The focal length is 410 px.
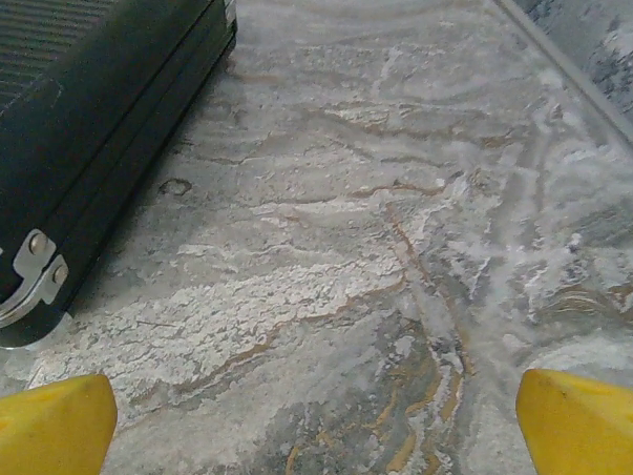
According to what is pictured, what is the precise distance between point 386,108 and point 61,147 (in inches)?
6.52

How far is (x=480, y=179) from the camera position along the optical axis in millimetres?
200

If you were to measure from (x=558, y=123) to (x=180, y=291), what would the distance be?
0.722 feet

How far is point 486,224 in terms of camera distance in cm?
18.4

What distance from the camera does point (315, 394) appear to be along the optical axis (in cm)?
13.6

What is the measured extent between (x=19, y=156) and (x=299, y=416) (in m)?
0.110

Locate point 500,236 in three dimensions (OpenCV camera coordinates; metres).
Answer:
(0.080, 0.000, 0.180)

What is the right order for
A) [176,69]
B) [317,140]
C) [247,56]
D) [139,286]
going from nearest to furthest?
[139,286]
[176,69]
[317,140]
[247,56]

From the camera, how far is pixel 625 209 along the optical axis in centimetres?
19.4

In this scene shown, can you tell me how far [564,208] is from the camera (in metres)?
0.192

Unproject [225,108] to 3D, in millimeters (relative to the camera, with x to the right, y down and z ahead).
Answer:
(-49, -70, 221)

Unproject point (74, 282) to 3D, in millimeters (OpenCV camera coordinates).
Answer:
(-80, 15, 133)

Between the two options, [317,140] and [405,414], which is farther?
[317,140]

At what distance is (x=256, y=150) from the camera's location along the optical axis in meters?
0.203

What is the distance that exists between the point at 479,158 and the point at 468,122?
0.029 meters

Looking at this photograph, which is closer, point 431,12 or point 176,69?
point 176,69

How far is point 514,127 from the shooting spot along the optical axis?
22.6cm

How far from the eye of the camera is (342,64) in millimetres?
253

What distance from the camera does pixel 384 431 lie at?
13.1cm

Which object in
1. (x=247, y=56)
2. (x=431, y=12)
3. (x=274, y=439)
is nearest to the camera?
(x=274, y=439)

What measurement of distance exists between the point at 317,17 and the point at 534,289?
0.752 feet

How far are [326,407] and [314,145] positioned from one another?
126 millimetres

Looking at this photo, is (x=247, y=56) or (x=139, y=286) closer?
(x=139, y=286)
